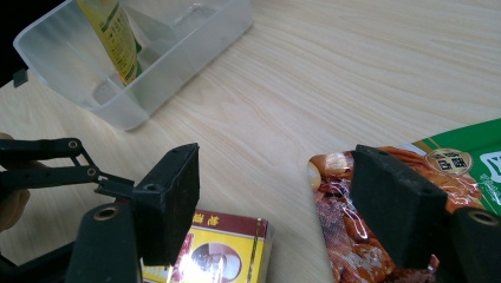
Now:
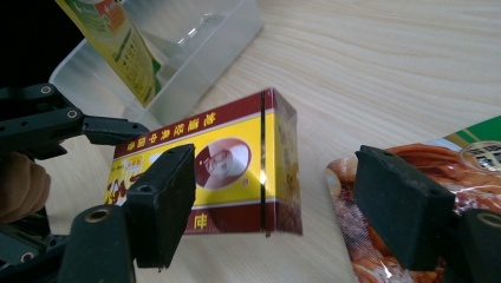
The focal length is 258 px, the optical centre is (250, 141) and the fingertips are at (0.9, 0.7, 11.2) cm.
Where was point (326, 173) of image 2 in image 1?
[308, 167]
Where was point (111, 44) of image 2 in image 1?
[100, 12]
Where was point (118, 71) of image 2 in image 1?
[104, 42]
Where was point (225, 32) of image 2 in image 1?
[215, 25]
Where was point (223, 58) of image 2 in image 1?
[211, 49]
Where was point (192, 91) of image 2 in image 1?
[176, 77]
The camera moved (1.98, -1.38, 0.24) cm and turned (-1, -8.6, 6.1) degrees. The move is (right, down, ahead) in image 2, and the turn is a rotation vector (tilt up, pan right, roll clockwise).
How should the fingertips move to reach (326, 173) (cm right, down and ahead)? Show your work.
Match in image 1: (308, 167)
Lens distortion: small
With the camera's turn undone = (308, 167) rotated by (1, 8.6, -6.1) degrees = (353, 155)
Parallax in x = 353 - 326 = 27 px
Pixels from centre = 353 - 250 = 103 px
Depth = (focal length × move right - pixels from centre × move ahead) / parallax = (258 × 1.98 - 103 × 0.24) / 27 = (510.84 - 24.72) / 27 = 486.12 / 27 = 18.0 cm
Right of the camera = (x - centre x) × depth / focal length = (326 - 250) × 18.0 / 258 = 5.3 cm
Down from the camera = (y - centre y) × depth / focal length = (173 - 141) × 18.0 / 258 = 2.2 cm
Offset = (right, down, depth) - fingertips = (5.3, 2.2, 18.0) - (0.9, 0.7, 11.2) = (4.4, 1.5, 6.8) cm
Between the fingers? no
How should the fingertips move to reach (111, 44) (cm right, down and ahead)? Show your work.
Match in image 1: (100, 12)
Lens distortion: small
With the camera's turn undone = (100, 12) rotated by (1, 8.6, -6.1) degrees = (135, 30)
Parallax in x = 135 - 111 = 24 px
Pixels from centre = 135 - 250 = -115 px
Depth = (focal length × move right - pixels from centre × move ahead) / parallax = (258 × 1.98 - (-115) × 0.24) / 24 = (510.84 - (-27.6)) / 24 = 538.44 / 24 = 22.4 cm
Right of the camera ≈ -12.1 cm
Down from the camera ≈ -8.6 cm
Offset = (right, down, depth) - fingertips = (-12.1, -8.6, 22.4) - (0.9, 0.7, 11.2) = (-13.0, -9.3, 11.2) cm
Between the fingers? no
